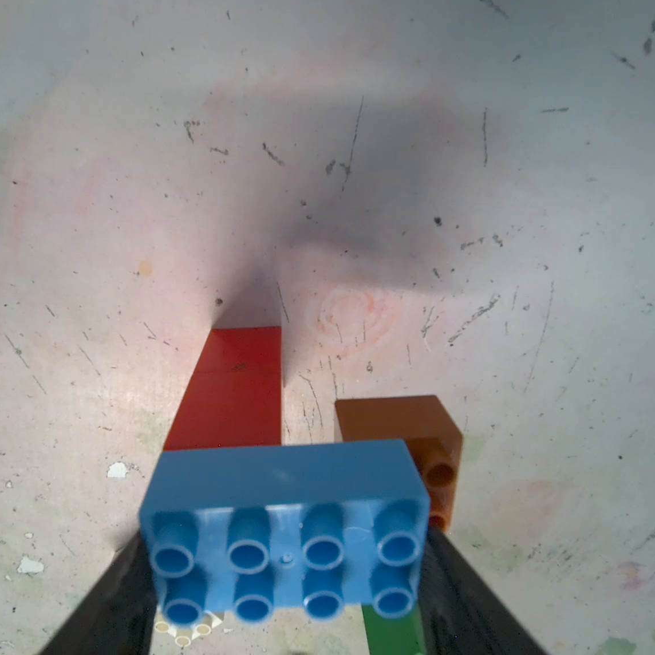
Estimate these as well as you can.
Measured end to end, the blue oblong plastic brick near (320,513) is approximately 0.06 metres.
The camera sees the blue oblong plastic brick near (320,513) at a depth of 0.08 metres.
